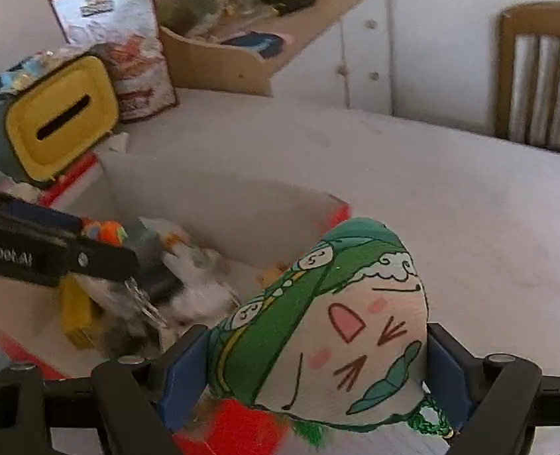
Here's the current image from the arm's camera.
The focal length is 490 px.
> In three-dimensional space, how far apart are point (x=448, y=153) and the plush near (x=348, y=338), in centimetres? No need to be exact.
49 cm
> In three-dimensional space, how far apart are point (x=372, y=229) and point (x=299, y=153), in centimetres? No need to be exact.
47 cm
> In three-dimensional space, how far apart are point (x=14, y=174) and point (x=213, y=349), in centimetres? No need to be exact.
60 cm
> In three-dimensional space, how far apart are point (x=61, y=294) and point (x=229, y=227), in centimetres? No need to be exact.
19 cm
